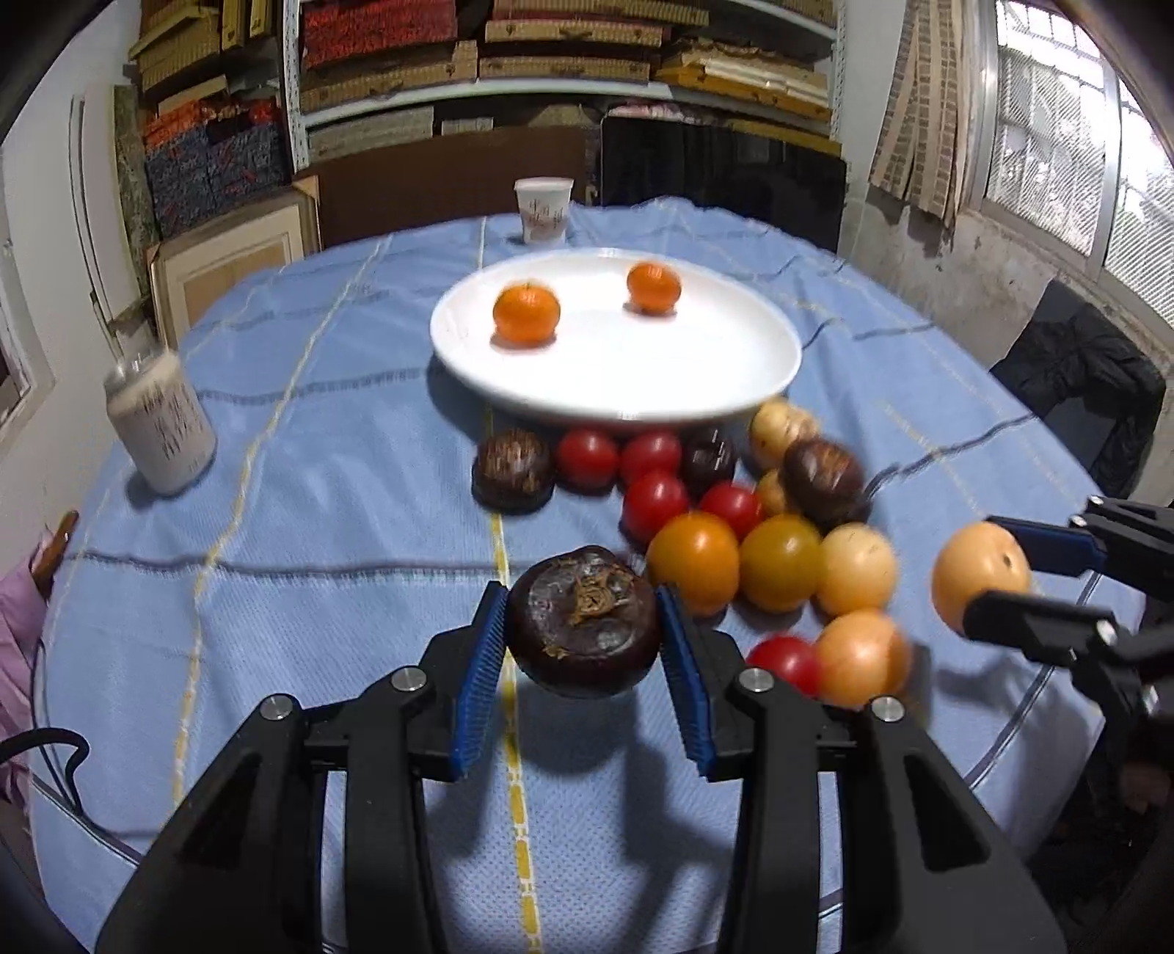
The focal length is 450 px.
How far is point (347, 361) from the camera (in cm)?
31.4
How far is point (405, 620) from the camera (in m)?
0.17
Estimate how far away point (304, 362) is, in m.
0.32
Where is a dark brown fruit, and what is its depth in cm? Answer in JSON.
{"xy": [580, 624], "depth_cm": 10.5}
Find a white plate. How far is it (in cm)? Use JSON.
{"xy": [727, 349], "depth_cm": 31.7}
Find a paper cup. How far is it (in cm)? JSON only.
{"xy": [544, 200], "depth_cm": 46.6}
